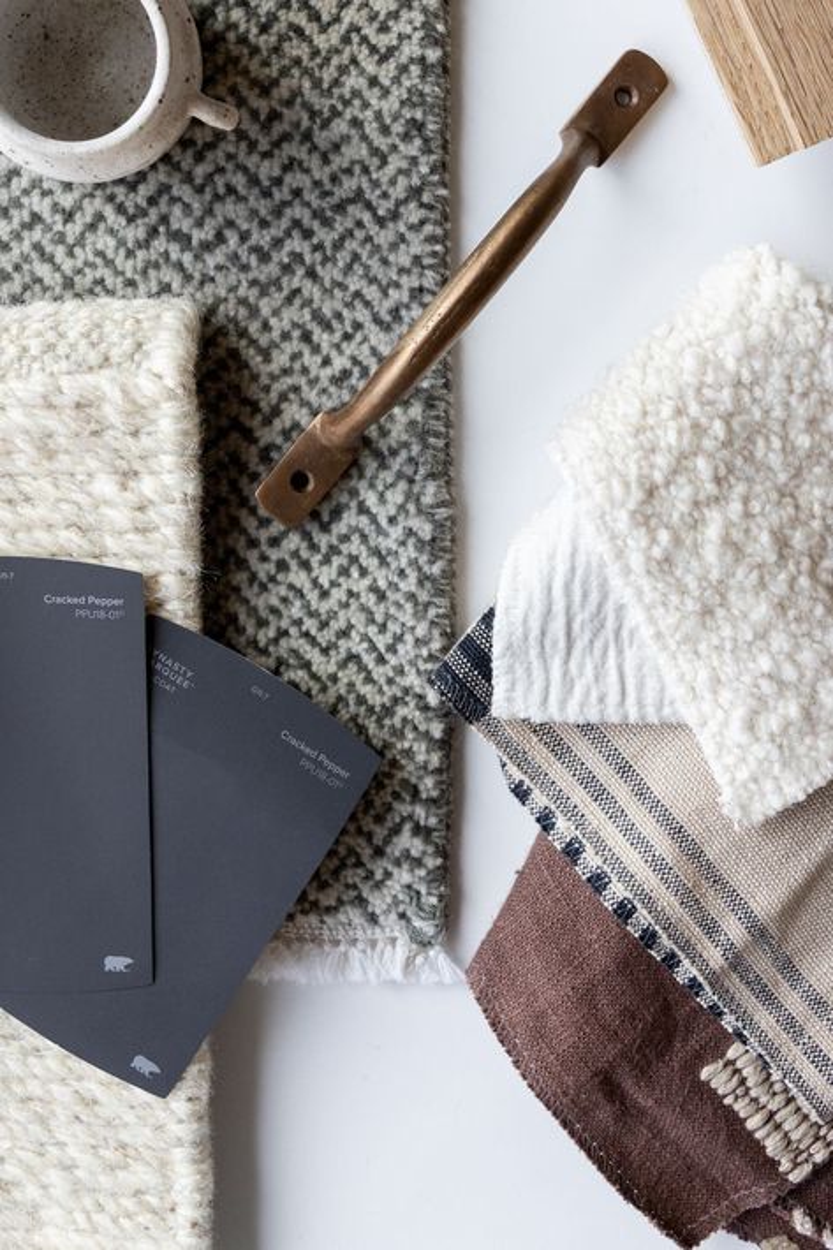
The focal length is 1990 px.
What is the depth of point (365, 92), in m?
0.721
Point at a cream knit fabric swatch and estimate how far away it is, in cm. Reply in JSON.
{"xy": [569, 632], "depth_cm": 67.6}
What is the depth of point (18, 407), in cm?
72.9
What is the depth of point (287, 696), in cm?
73.7
